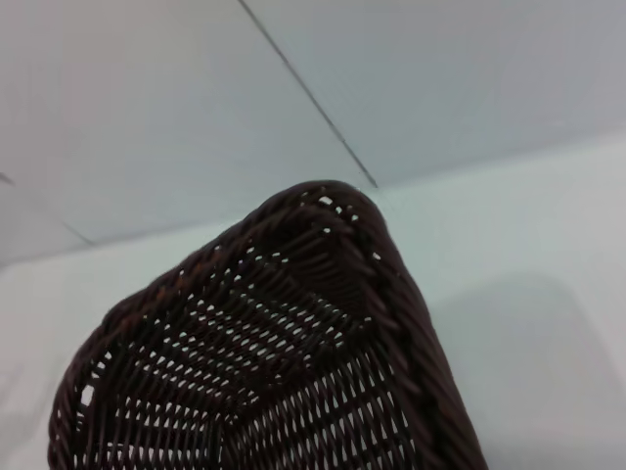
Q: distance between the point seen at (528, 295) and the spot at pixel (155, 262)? ~39.0 centimetres
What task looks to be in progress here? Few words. Unclear, maybe handling a woven basket
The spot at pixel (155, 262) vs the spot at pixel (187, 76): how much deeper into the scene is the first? ~16.3 centimetres
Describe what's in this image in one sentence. A dark brown woven basket with rounded corners sits close to the camera against a pale surface, with light grey panels split by a thin dark seam behind it.
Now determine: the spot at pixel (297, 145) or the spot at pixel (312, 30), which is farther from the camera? the spot at pixel (297, 145)
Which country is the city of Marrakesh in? Morocco
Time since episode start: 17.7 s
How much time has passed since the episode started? 17.7 s have passed since the episode started.
